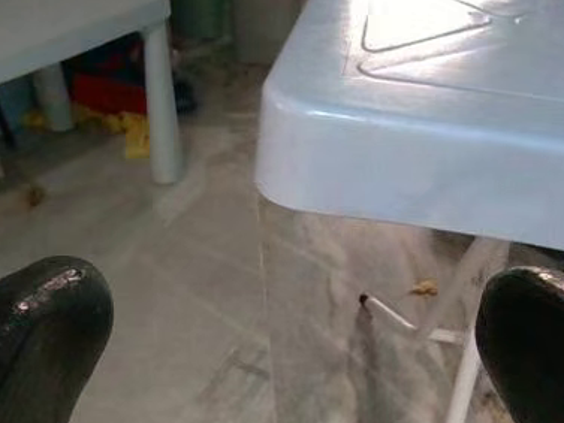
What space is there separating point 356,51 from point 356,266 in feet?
3.29

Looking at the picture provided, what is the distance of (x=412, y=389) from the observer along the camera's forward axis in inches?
39.30

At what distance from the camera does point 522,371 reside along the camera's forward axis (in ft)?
0.29

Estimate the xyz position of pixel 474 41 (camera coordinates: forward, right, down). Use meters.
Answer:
(0.278, 0.086, -0.076)

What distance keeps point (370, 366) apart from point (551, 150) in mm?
875

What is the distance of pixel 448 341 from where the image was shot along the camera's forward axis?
1.07 m

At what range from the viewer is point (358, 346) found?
106.7 centimetres

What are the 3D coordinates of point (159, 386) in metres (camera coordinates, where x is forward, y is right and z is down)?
(0.979, -0.204, 0.291)

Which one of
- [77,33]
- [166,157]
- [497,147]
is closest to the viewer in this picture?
[497,147]

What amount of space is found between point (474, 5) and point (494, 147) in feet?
0.46

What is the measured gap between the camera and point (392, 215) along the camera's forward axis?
22.8cm

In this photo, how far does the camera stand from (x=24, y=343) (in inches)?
2.74

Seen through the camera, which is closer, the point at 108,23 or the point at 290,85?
the point at 290,85

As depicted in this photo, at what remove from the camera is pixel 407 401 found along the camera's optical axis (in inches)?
38.53

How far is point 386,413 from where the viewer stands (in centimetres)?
95.9

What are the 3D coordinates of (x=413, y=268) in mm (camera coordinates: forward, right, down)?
(1242, 268, 117)

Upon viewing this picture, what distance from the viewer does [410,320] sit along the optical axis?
3.687 ft

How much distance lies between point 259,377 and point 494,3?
0.80 meters

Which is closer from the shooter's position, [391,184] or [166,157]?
[391,184]

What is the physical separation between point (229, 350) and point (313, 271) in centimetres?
26.4

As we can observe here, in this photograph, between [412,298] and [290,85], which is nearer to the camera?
[290,85]

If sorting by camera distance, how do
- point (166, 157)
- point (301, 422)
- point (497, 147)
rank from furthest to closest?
point (166, 157), point (301, 422), point (497, 147)

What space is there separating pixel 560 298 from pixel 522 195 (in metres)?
0.14
